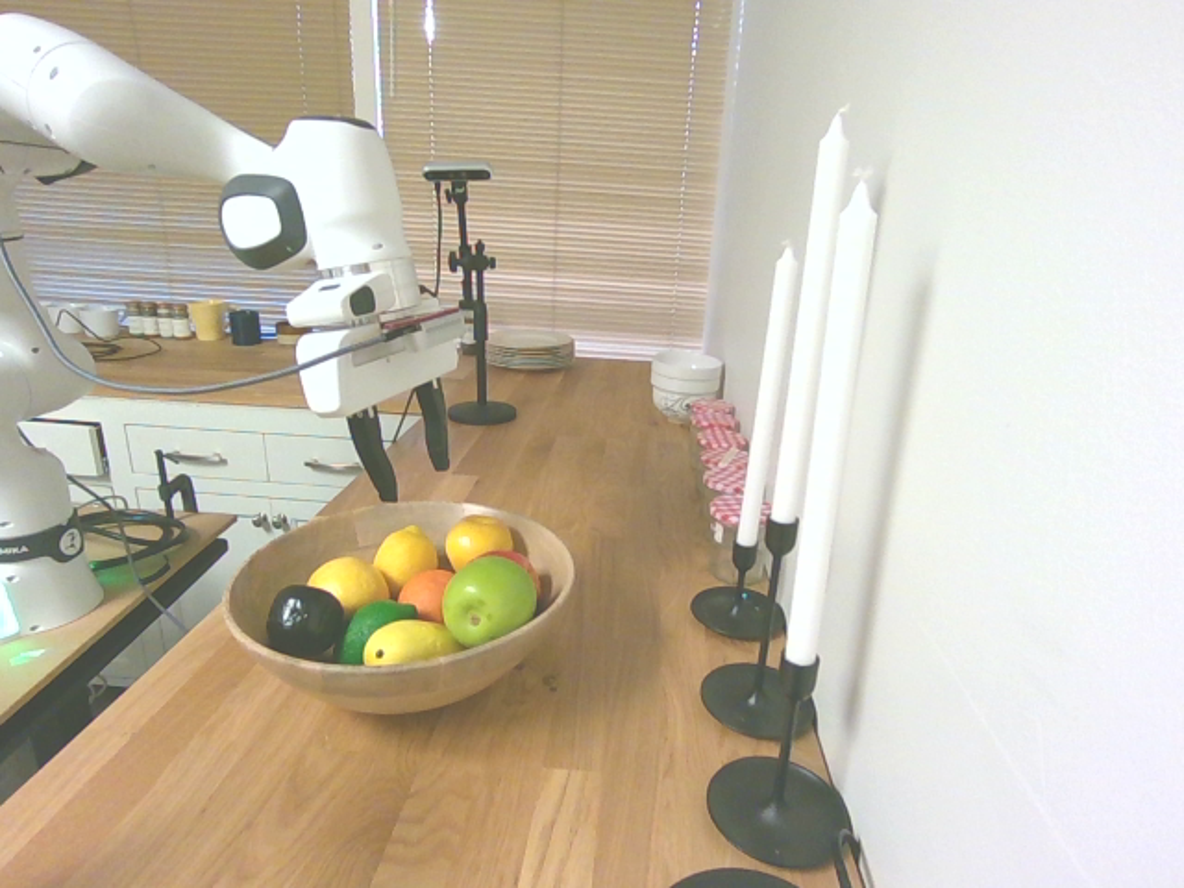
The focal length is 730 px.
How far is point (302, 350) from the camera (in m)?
0.623
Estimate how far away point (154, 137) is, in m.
0.730
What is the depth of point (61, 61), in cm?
69.5
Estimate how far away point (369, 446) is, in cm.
67.6
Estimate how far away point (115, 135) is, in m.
0.711
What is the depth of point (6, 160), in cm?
77.6
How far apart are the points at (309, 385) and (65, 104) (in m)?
0.384
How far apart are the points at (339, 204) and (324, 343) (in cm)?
12.3
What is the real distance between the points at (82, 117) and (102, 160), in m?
0.042
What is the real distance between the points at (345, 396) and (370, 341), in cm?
6.6
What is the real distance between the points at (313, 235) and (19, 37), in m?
0.369
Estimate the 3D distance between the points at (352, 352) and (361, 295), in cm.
5.1
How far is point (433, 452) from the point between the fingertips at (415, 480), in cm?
4.3
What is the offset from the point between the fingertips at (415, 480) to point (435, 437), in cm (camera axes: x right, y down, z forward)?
1.6, -4.4, 2.4
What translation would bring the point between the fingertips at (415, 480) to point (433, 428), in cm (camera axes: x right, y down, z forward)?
1.4, -5.3, 2.2
